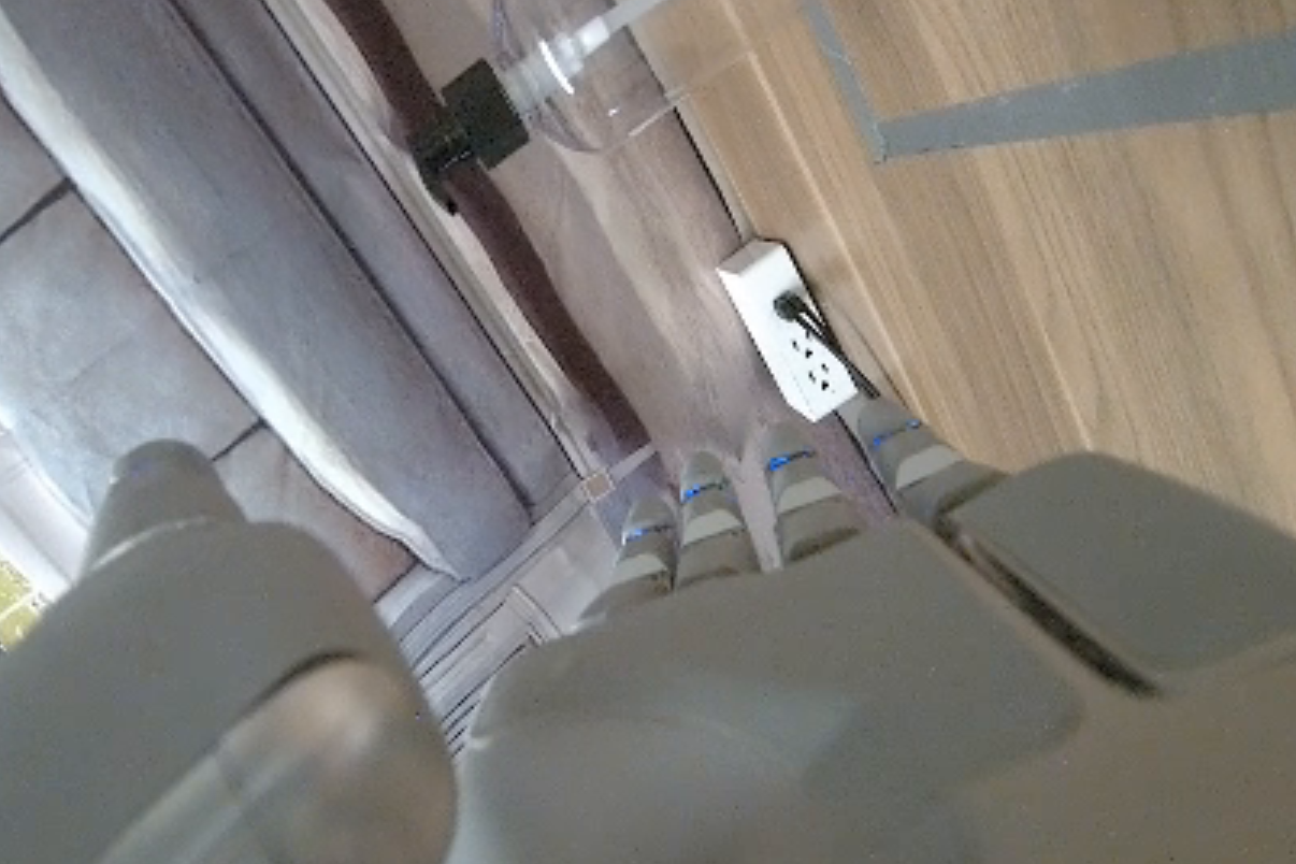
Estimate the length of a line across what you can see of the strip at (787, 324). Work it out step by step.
Actual size ~ 14.8 cm
Endpoints: (743, 245), (833, 408)
Size in the image = sqrt((833 - 743)**2 + (408 - 245)**2) = 186 px
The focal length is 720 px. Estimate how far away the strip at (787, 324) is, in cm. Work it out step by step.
Depth = focal length * actual size / size in the image = 720 * 14.8 / 186 = 57.3 cm
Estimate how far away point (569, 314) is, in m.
0.592
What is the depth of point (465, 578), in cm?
59.4
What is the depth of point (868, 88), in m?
0.340
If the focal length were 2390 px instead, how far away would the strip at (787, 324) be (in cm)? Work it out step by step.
Depth = focal length * actual size / size in the image = 2390 * 14.8 / 186 = 190.2 cm
